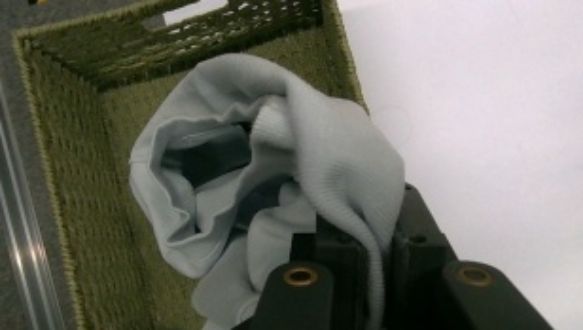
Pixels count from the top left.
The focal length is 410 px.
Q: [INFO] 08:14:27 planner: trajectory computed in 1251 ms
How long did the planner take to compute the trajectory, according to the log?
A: 1251 ms
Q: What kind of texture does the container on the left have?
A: a woven texture
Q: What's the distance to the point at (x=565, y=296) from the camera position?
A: 38.7 cm
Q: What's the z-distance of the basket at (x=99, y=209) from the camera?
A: 38.0 cm
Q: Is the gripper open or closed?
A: The gripper is closed on the fabric.
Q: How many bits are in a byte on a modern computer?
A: eight bits
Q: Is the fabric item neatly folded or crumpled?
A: crumpled
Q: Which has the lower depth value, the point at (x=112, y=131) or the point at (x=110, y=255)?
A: The point at (x=110, y=255)
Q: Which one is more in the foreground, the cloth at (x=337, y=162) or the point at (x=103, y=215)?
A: The cloth at (x=337, y=162)
